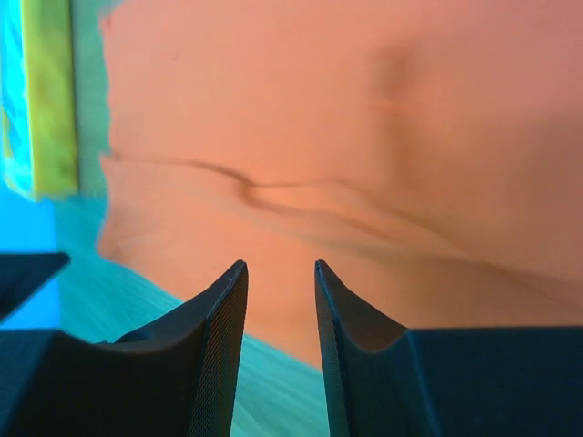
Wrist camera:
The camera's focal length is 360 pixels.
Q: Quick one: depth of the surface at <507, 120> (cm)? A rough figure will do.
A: around 15 cm
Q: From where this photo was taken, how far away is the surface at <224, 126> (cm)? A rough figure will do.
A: around 28 cm
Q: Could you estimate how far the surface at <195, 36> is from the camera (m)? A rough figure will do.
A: around 0.30 m
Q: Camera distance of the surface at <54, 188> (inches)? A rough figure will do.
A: around 20 in
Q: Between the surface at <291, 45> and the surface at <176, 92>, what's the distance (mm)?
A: around 145 mm
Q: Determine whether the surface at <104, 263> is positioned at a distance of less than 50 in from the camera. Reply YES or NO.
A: YES
